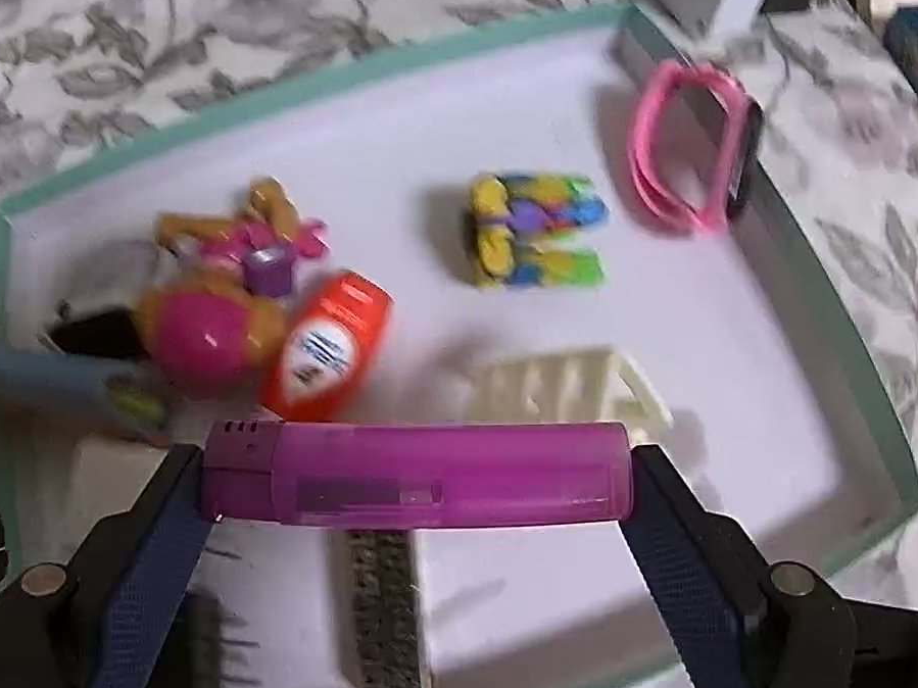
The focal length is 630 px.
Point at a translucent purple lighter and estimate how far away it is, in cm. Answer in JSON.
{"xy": [371, 478], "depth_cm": 10.7}
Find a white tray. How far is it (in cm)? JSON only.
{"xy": [790, 441], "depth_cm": 18.2}
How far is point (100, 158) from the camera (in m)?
0.227
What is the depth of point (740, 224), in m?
0.214
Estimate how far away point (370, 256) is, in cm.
22.6
